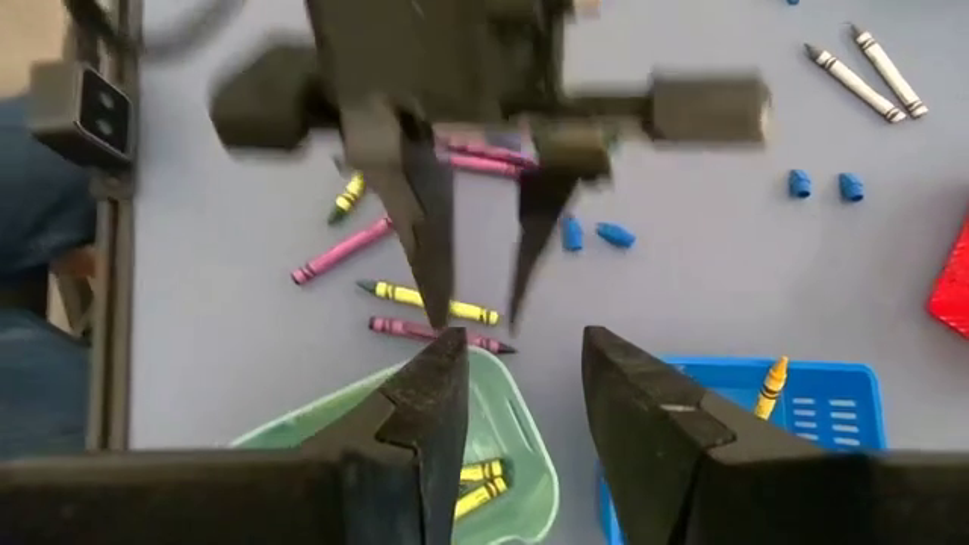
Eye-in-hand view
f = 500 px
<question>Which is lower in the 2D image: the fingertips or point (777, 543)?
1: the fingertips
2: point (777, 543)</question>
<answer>2</answer>
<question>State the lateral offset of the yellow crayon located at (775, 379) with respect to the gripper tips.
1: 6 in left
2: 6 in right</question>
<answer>2</answer>
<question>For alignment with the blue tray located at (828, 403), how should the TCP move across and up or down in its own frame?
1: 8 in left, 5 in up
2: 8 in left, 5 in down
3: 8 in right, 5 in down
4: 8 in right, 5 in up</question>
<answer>3</answer>
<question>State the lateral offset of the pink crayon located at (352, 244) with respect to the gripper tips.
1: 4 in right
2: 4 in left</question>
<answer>2</answer>
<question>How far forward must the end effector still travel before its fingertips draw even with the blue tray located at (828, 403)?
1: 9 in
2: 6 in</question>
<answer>2</answer>
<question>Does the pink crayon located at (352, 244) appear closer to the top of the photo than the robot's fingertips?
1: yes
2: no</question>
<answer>1</answer>
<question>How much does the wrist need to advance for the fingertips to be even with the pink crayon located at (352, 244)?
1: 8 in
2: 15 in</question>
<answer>1</answer>
